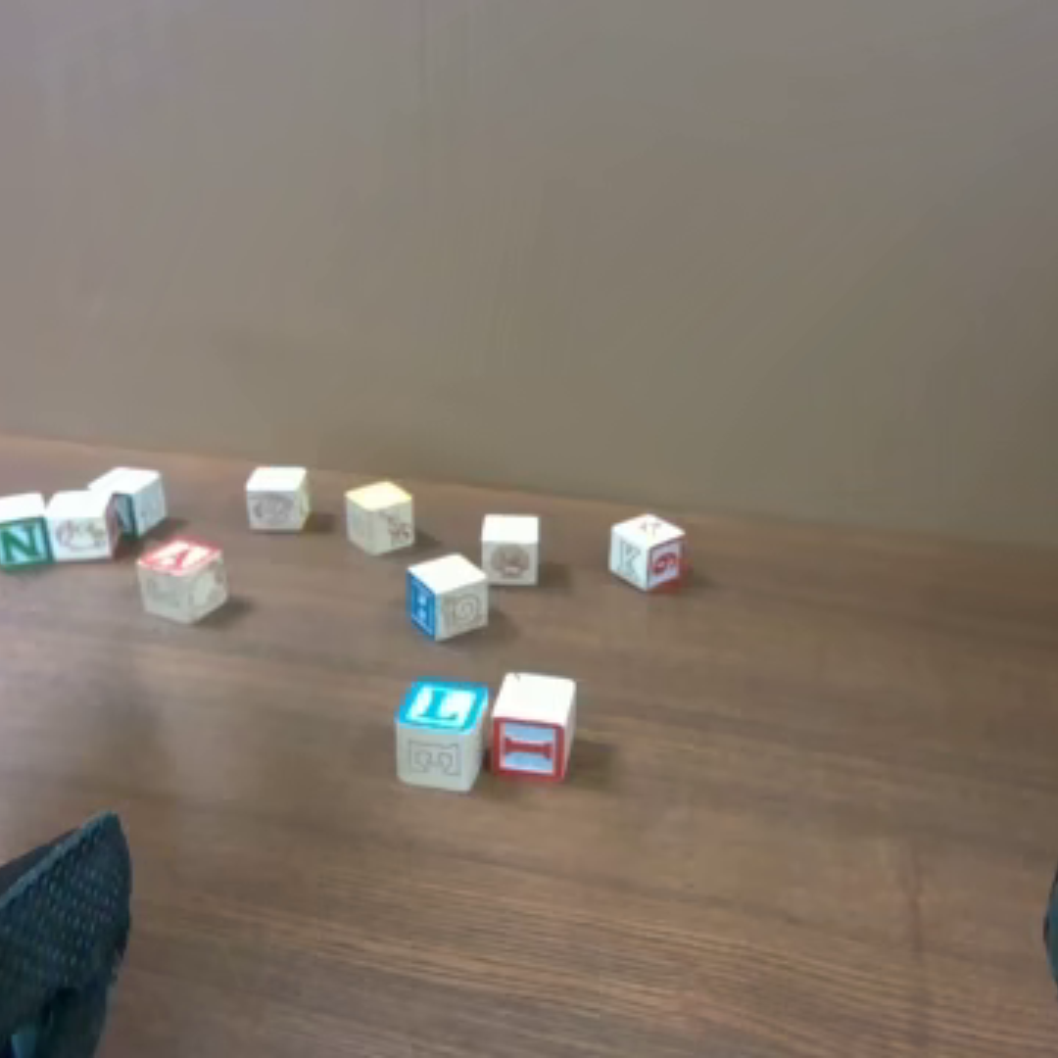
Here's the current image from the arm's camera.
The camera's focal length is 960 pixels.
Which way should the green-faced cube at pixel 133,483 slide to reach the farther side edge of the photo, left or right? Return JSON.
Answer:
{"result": "right"}
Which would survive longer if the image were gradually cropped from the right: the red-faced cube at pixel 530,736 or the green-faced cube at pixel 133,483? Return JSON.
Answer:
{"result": "the green-faced cube"}
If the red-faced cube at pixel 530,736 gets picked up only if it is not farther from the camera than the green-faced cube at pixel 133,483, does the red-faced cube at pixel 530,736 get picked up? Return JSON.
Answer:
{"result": "yes"}
